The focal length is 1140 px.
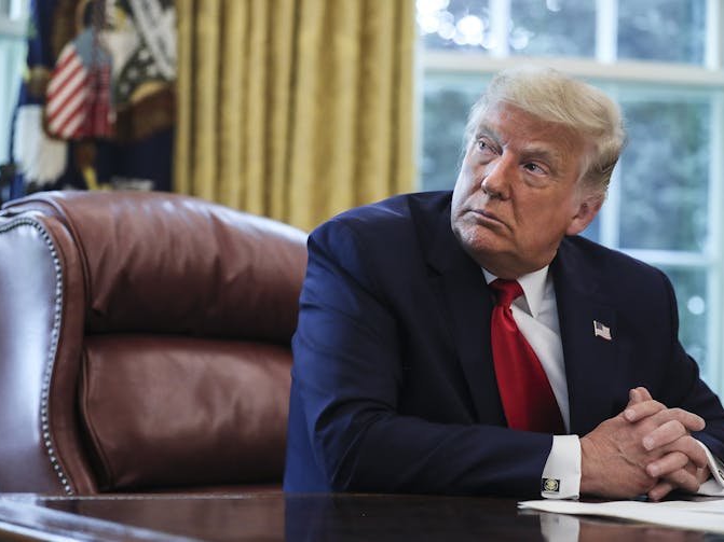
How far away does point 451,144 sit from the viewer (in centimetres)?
442

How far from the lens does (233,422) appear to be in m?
2.28

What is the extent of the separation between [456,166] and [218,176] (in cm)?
107

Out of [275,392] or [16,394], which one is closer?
[16,394]

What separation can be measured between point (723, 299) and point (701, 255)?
0.63 ft

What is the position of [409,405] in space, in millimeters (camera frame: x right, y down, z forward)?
(74, 211, 1774)

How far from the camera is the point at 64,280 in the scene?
2005 millimetres

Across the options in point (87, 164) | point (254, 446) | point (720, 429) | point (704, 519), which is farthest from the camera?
point (87, 164)

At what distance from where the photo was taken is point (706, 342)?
4540 mm

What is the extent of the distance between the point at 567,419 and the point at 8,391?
98cm

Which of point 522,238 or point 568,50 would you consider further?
point 568,50

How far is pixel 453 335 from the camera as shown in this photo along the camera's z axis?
70.8 inches

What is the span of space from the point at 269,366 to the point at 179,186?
4.59 feet

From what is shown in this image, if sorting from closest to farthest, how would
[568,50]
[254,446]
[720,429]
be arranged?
1. [720,429]
2. [254,446]
3. [568,50]

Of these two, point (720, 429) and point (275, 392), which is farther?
point (275, 392)

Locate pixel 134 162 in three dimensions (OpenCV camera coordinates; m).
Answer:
(-0.72, -0.35, 3.59)

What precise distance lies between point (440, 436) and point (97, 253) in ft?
2.79

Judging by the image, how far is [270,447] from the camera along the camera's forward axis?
2.32m

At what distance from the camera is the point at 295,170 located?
3.75 meters

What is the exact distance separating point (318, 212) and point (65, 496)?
277 cm

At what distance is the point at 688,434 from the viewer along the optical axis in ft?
5.71

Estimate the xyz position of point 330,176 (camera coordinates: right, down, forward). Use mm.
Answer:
(-105, -319, 3818)

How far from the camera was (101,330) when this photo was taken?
7.09 feet
